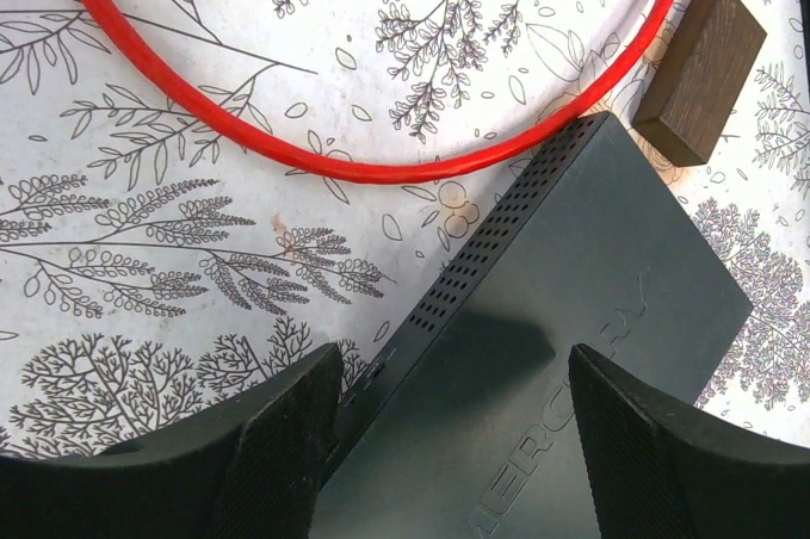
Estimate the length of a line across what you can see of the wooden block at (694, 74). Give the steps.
Actual size ~ 3.2 cm
Edges: (662, 59), (738, 95)
Size in pixels = sqrt((738 - 662)**2 + (95 - 59)**2) = 84 px
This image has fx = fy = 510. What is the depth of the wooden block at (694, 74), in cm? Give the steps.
Depth = focal length * actual size / size in pixels = 510 * 3.2 / 84 = 19.4 cm
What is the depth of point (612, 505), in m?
0.108
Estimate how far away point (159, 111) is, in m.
0.126
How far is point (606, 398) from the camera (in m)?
0.112
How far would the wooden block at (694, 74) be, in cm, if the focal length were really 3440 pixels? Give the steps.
Depth = focal length * actual size / size in pixels = 3440 * 3.2 / 84 = 131.0 cm
